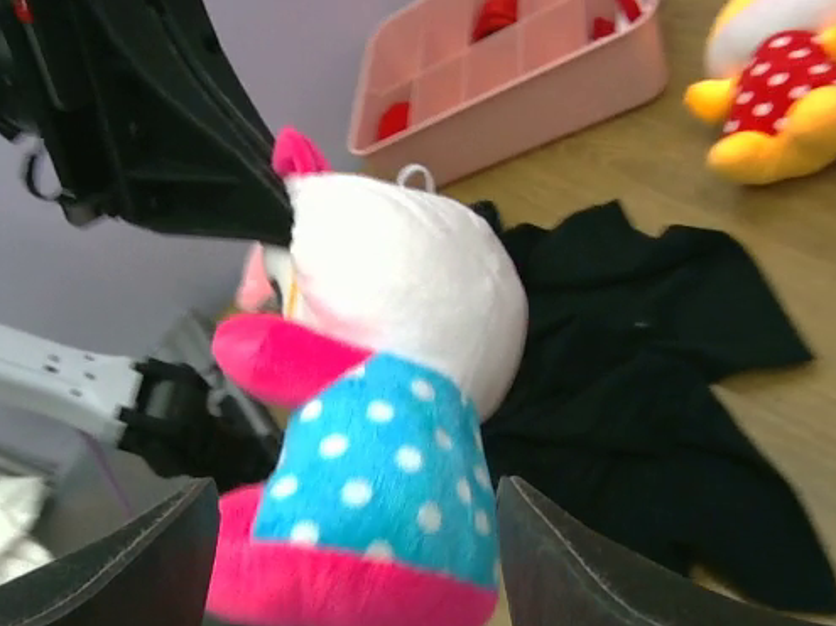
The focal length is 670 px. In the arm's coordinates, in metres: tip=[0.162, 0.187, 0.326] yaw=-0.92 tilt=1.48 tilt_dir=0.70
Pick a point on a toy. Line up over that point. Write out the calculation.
Toy: pixel (365, 545)
Where the gripper would land: (471, 571)
Gap right in the image ≈ -0.019 m
Gap up in the image ≈ 0.003 m
Image right, in the arm's axes = (cos(yaw), sin(yaw)) = (cos(-0.92), sin(-0.92)) = (0.606, -0.796)
Image up, in the arm's axes = (-sin(yaw), cos(yaw)) = (0.796, 0.606)
Move = gap right × image right + gap up × image up = -0.019 × (0.606, -0.796) + 0.003 × (0.796, 0.606) = (-0.009, 0.017) m
Goal = tip + move = (0.162, 0.187) + (-0.009, 0.017) = (0.153, 0.204) m
Distance to move = √((-0.009)² + 0.017²) = 0.019 m
Lined up already (within 0.02 m)? 0.019 < 0.02, so yes
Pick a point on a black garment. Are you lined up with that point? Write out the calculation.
Black garment: pixel (612, 422)
Where the gripper would land: (471, 571)
Gap right in the image ≈ 0.010 m
Gap up in the image ≈ 0.167 m
Image right, in the arm's axes = (cos(yaw), sin(yaw)) = (cos(-0.92), sin(-0.92)) = (0.606, -0.796)
Image up, in the arm's axes = (-sin(yaw), cos(yaw)) = (0.796, 0.606)
Move = gap right × image right + gap up × image up = 0.010 × (0.606, -0.796) + 0.167 × (0.796, 0.606) = (0.139, 0.093) m
Goal = tip + move = (0.162, 0.187) + (0.139, 0.093) = (0.301, 0.280) m
Distance to move = √(0.139² + 0.093²) = 0.167 m
Lined up (within 0.02 m)? 0.167 ≥ 0.02, so no
